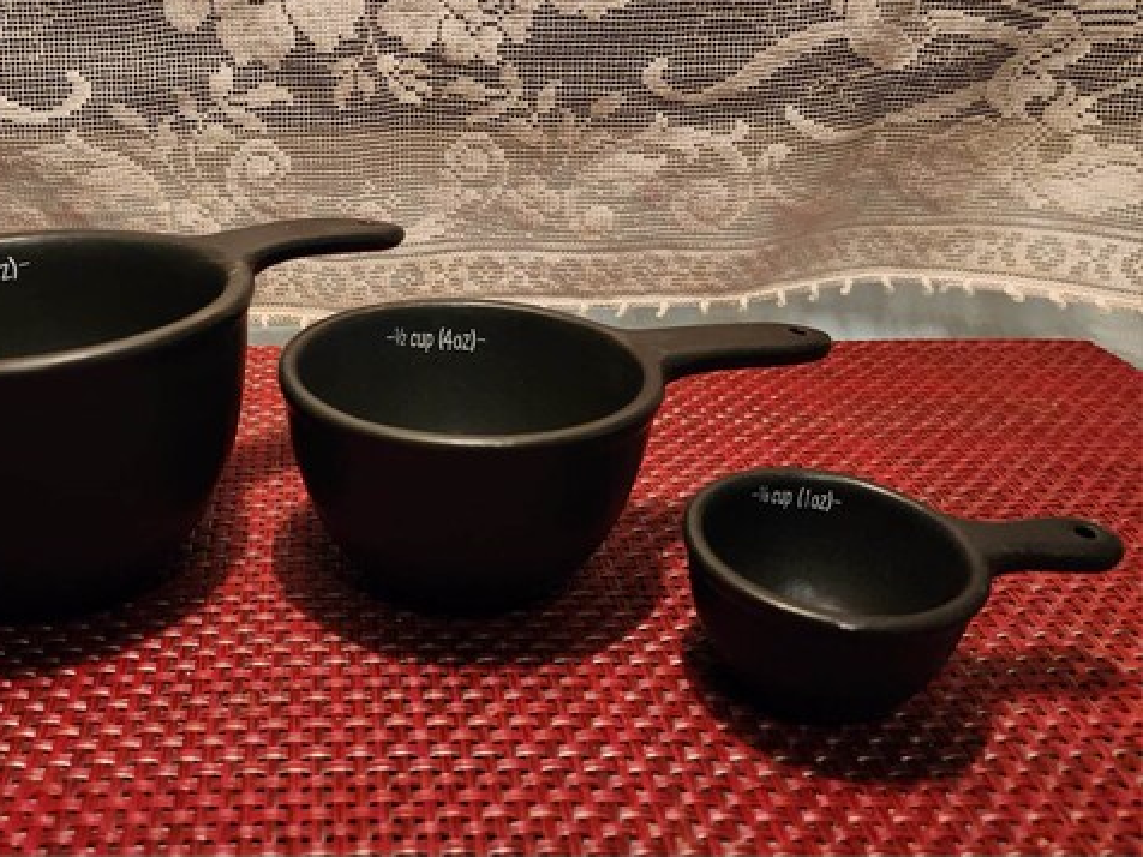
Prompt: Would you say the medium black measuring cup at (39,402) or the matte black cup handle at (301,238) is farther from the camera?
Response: The matte black cup handle

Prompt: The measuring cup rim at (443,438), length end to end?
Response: 7.8 centimetres

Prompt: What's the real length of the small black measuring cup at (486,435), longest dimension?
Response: 11.2 centimetres

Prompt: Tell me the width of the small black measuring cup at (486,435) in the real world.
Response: 6.4 centimetres

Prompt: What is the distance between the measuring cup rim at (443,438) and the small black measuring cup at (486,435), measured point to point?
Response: 3.1 centimetres

